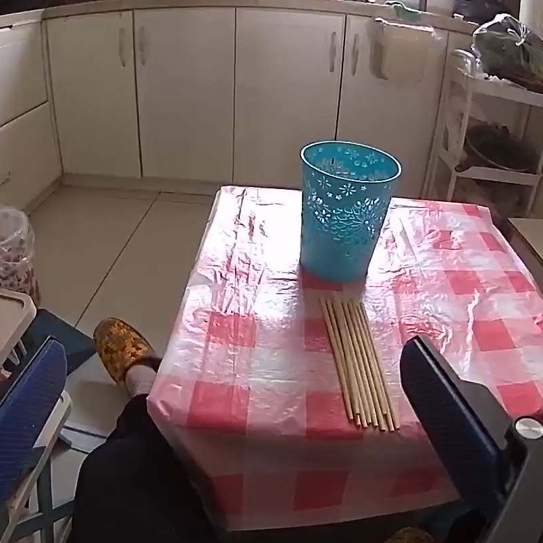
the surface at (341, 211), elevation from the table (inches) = 4.2
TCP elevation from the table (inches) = 9.7
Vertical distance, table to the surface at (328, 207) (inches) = 4.3
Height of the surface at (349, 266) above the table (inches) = 0.9
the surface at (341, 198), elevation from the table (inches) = 4.9
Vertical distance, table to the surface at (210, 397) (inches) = 0.0
